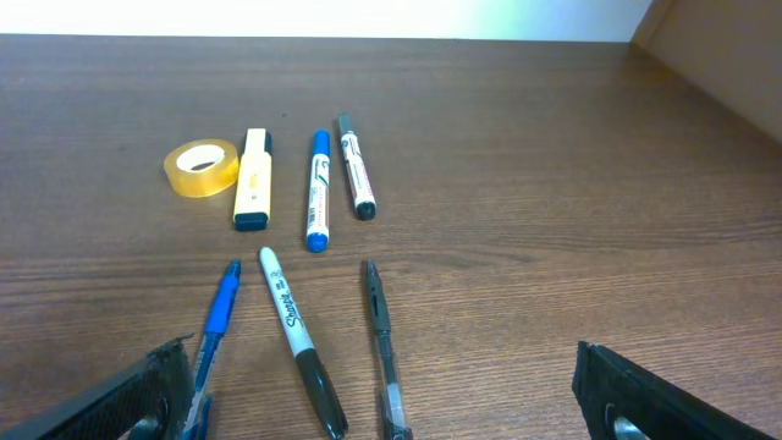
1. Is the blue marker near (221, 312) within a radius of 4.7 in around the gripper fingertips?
no
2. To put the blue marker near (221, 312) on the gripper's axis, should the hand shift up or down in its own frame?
down
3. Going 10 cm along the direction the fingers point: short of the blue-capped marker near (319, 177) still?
yes
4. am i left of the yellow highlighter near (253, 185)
no
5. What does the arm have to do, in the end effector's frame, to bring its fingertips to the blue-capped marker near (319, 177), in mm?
left by 57 mm, down by 33 mm, forward by 237 mm
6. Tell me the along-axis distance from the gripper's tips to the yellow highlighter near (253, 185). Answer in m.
0.220 m
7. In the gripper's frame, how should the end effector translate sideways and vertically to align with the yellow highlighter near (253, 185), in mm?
left by 106 mm, down by 34 mm
